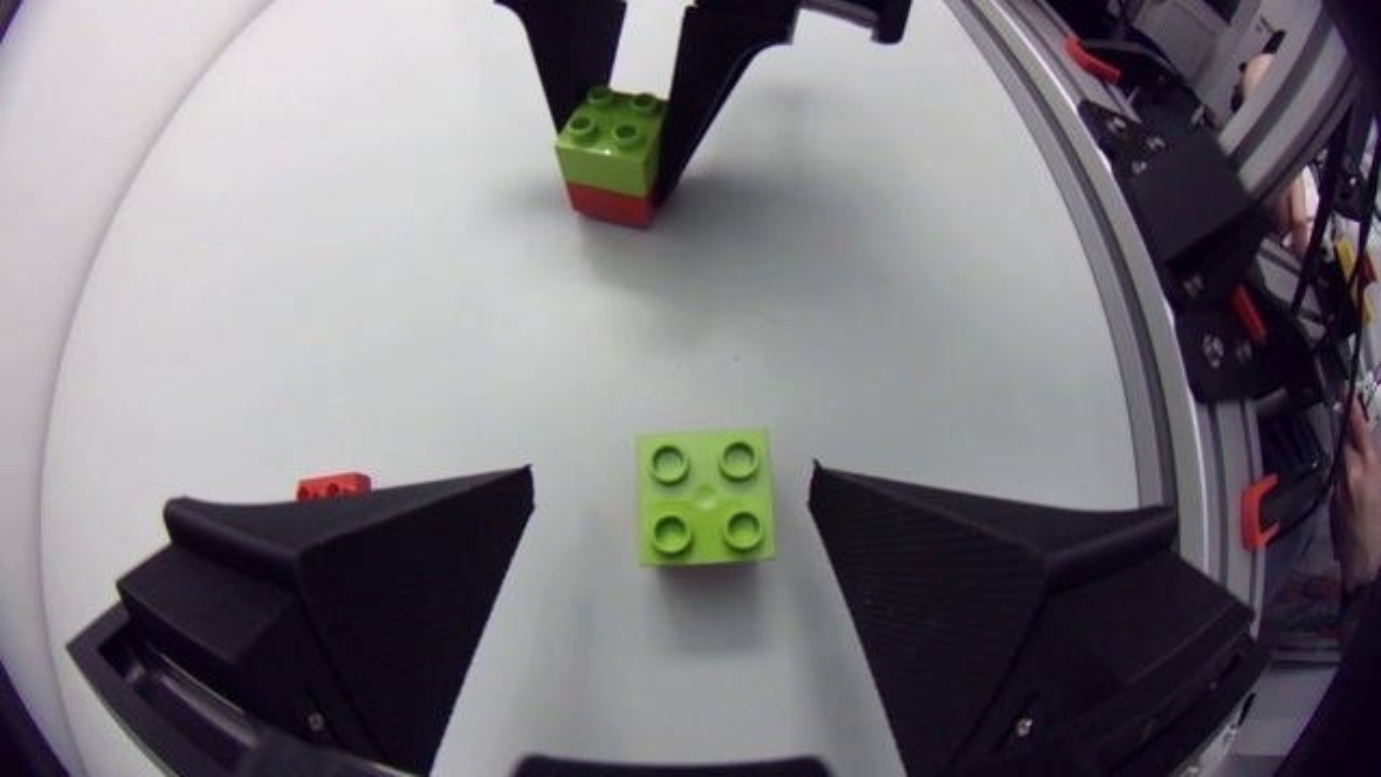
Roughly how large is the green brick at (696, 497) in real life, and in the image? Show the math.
True size ≈ 3.0 cm
Opposite edges: (637, 500), (770, 495)
Size in pixels = √((770 − 637)² + (500 − 495)²) = 133 px
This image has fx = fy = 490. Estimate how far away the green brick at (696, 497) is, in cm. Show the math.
Depth = focal length × true size ÷ size in pixels = 490 × 3.0 ÷ 133 = 11.1 cm
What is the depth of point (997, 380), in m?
0.151
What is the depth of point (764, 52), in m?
0.224
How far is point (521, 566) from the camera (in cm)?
13.9
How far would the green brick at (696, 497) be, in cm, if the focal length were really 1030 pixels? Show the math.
Depth = focal length × true size ÷ size in pixels = 1030 × 3.0 ÷ 133 = 23.2 cm
